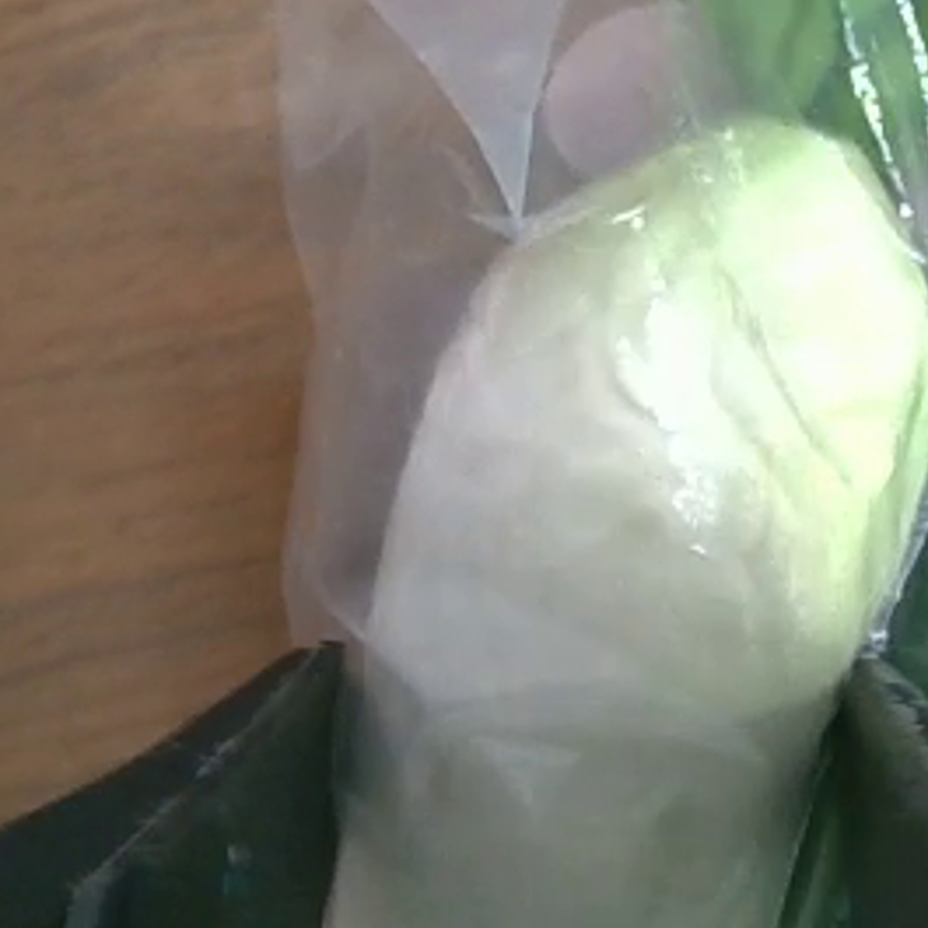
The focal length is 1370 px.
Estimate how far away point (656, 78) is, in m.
0.160
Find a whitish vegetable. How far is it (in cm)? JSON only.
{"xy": [681, 428], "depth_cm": 12.4}
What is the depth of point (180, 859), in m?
0.094
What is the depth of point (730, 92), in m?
0.158
